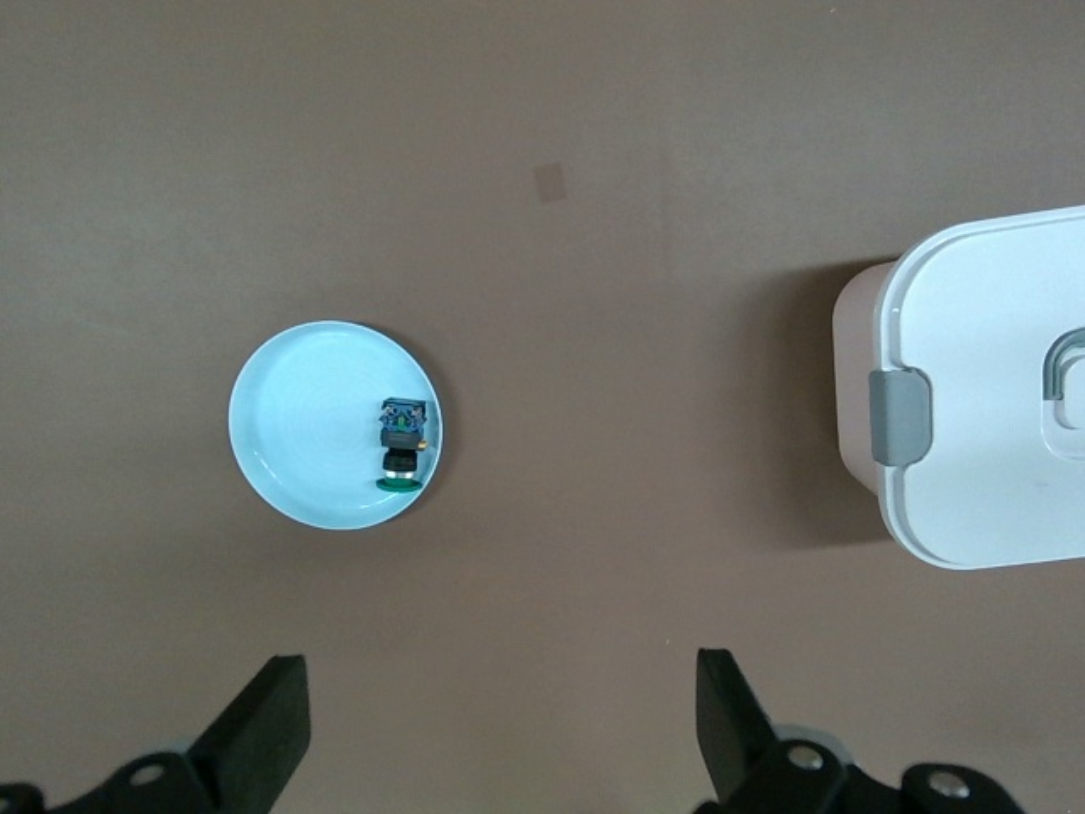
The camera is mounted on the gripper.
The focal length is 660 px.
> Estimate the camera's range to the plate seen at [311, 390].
approx. 578 mm
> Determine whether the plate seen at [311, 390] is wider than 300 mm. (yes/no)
no
